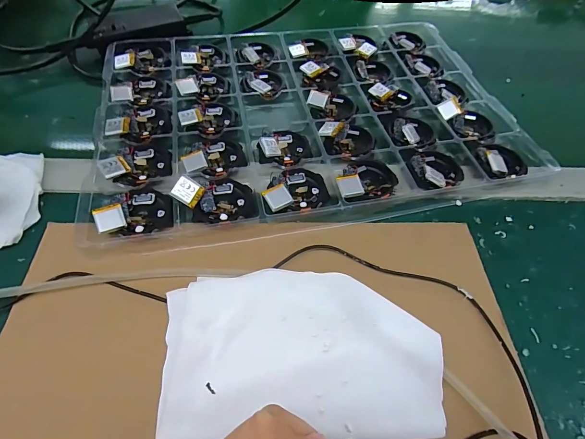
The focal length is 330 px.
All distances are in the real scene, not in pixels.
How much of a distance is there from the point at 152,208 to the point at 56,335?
12.0cm

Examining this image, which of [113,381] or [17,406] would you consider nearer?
[17,406]

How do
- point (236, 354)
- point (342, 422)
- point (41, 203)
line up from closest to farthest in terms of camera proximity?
point (342, 422), point (236, 354), point (41, 203)

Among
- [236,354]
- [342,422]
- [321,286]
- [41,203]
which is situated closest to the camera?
[342,422]

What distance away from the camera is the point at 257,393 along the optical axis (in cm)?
21.9

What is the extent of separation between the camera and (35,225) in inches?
11.19

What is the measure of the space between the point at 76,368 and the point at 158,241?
0.112m

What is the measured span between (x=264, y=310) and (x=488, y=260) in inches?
7.79

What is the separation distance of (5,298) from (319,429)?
246mm

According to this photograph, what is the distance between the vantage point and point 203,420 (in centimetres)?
20.6

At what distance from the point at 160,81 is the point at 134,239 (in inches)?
8.62

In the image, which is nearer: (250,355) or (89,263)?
(250,355)

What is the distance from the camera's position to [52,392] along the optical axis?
9.39 inches

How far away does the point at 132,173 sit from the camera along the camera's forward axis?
12.06 inches

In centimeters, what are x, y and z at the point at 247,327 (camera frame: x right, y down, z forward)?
(-3.2, 7.8, 23.7)

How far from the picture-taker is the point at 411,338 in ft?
0.753

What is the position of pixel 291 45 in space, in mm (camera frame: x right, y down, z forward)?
(-1, -230, 432)

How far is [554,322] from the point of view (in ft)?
0.838

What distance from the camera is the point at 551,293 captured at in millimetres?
269

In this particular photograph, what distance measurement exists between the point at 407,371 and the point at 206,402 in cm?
13.3

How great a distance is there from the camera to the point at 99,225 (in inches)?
10.37

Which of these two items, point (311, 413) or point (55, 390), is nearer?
point (311, 413)

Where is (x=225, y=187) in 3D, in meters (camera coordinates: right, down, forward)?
(-0.062, -0.030, 0.305)
